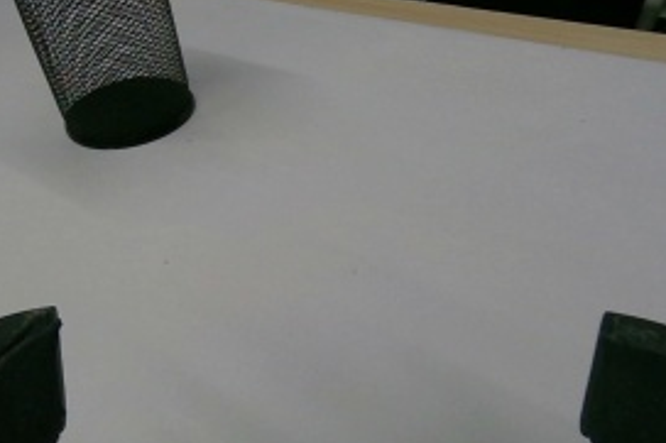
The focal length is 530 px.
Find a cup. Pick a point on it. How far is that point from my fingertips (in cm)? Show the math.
Where the fingertips would meet: at (310, 314), depth ≈ 11.2 cm
Cup: at (106, 57), depth ≈ 28.6 cm
Ahead = object depth − fingertip depth = 28.6 − 11.2 = 17.4 cm
Right of the fingertips ≈ -9.6 cm
Down from the fingertips ≈ -12.9 cm
Straight-line distance = √(ahead² + right² + down²) = √(17.4² + (-9.6)² + (-12.9)²) = 23.7 cm
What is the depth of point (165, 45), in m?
0.303
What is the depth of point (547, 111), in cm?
28.4
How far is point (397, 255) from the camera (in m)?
0.223
